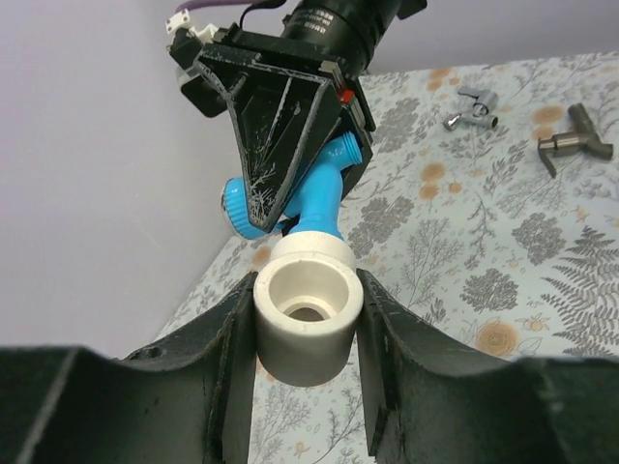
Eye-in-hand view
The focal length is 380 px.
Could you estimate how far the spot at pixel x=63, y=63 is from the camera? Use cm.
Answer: 52.5 cm
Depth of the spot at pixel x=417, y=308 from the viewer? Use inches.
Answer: 18.8 in
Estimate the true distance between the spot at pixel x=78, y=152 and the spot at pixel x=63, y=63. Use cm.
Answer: 12.2 cm
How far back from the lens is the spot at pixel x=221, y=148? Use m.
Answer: 0.724 m
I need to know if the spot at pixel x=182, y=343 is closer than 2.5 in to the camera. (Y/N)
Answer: N
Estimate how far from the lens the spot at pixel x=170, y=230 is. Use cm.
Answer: 68.5 cm
